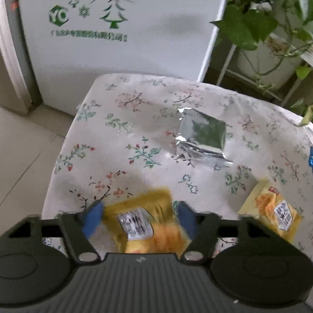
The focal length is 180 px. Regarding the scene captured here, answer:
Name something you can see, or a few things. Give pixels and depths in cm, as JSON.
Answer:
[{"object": "bench", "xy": [119, 101], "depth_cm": 24.5}, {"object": "silver pack", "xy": [203, 137], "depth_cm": 19.0}, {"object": "small yellow pack", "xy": [273, 212], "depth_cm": 15.7}, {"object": "large yellow snack pack", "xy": [150, 224], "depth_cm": 12.7}]

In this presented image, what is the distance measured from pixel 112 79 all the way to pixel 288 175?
324mm

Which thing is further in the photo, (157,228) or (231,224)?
(157,228)

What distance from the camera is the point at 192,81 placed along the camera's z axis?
310 millimetres

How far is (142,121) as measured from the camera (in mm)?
225

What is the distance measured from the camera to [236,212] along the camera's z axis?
17.0 cm

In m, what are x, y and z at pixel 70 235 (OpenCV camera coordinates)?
(-0.039, 0.036, 0.070)

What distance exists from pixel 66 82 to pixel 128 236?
46.4 centimetres

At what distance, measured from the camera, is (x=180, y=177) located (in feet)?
0.606

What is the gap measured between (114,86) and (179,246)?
24.4cm

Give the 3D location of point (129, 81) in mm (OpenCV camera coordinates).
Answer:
(-43, -125, 280)

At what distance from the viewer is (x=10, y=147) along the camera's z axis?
463 millimetres

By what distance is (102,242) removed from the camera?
0.134m

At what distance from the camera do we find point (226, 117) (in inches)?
10.45

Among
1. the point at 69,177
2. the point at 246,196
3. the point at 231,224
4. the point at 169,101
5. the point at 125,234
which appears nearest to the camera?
the point at 231,224

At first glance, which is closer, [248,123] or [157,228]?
[157,228]

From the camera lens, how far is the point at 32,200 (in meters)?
0.391

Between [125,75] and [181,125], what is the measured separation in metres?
0.164
